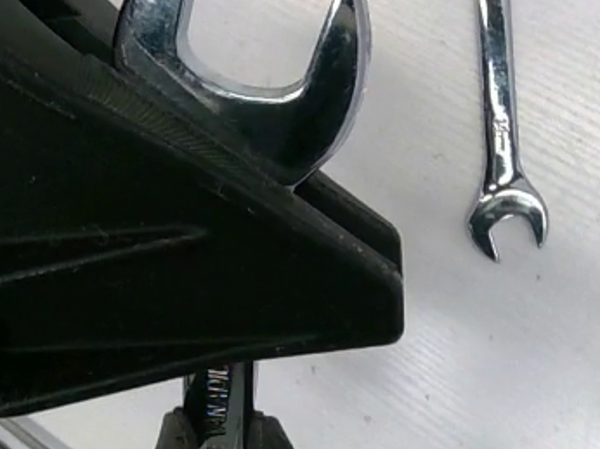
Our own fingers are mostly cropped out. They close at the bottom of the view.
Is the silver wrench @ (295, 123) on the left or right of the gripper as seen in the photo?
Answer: right
